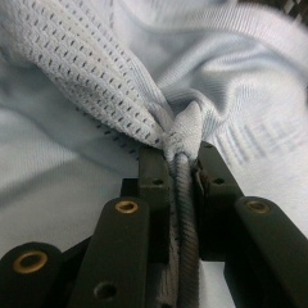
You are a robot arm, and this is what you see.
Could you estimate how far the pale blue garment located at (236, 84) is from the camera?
10.0cm
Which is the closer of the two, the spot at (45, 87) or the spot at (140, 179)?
the spot at (140, 179)
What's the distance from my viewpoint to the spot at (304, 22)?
15.9cm
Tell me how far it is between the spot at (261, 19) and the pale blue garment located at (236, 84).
3.0cm
